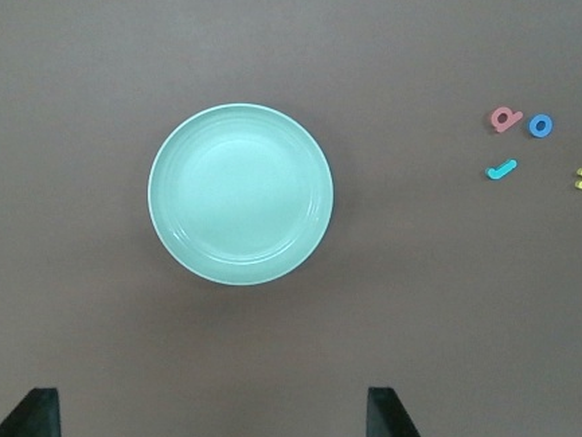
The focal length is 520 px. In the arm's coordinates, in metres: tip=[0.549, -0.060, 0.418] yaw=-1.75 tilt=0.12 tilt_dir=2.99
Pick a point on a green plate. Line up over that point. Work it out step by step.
Green plate: pixel (241, 183)
Where the gripper would land: (236, 179)
Offset right in the image ≈ 0.005 m
Offset up in the image ≈ -0.005 m
Image right, in the arm's axes = (cos(yaw), sin(yaw)) = (cos(-1.75), sin(-1.75)) = (-0.178, -0.984)
Image up, in the arm's axes = (-sin(yaw), cos(yaw)) = (0.984, -0.178)
Move = offset right × image right + offset up × image up = 0.005 × (-0.178, -0.984) + (-0.005) × (0.984, -0.178) = (-0.006, -0.004) m
Target = tip + move = (0.549, -0.060) + (-0.006, -0.004) = (0.543, -0.064) m
Length of the move = √((-0.006)² + (-0.004)²) = 0.007 m
Already lined up (within 0.02 m)? 0.007 < 0.02, so yes
